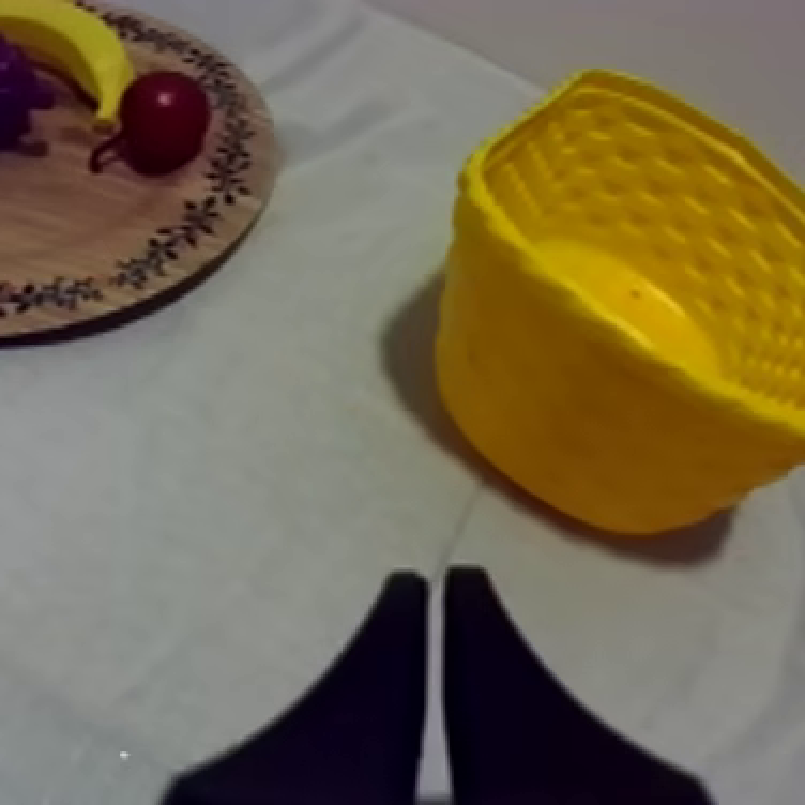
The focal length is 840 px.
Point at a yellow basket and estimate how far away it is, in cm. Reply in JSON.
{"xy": [647, 429], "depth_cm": 28.2}
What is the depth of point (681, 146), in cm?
42.2
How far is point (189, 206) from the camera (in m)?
0.369
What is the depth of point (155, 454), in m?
0.290
